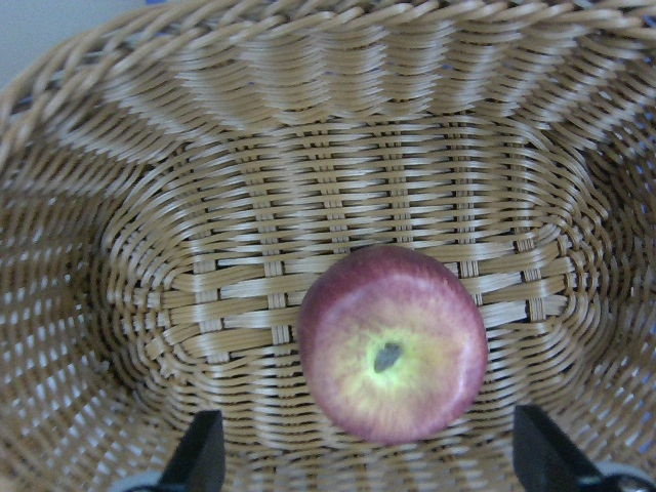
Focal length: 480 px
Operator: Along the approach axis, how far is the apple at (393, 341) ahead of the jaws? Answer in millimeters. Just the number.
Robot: 12
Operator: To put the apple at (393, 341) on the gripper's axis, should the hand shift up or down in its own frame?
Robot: up
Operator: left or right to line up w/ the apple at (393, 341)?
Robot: right
